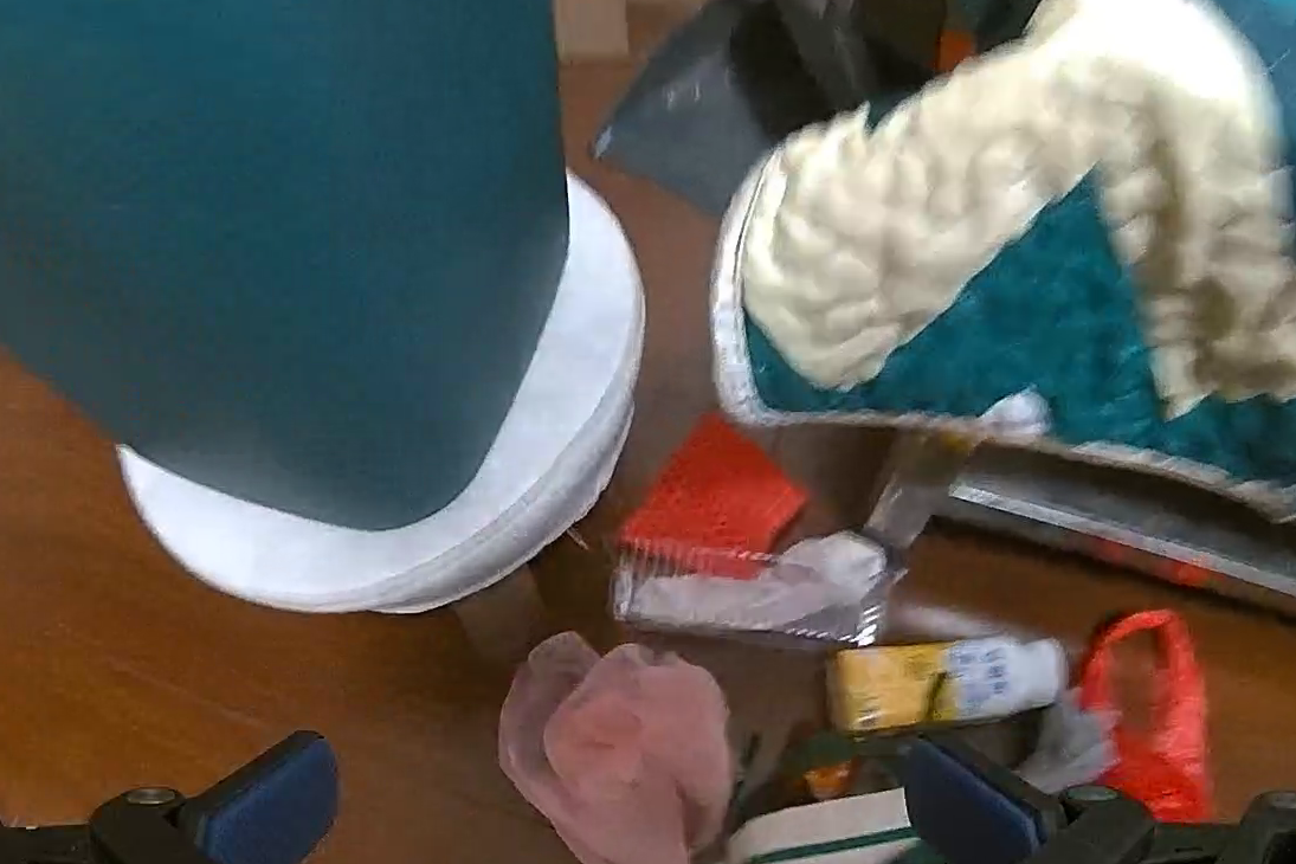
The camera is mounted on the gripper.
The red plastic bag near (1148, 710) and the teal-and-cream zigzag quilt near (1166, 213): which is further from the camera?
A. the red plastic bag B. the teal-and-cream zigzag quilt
A
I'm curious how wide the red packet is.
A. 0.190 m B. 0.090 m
B
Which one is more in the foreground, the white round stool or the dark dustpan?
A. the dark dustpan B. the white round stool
B
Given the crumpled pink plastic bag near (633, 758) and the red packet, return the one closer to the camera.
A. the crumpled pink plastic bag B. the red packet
A
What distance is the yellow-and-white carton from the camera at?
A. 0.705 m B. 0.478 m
B
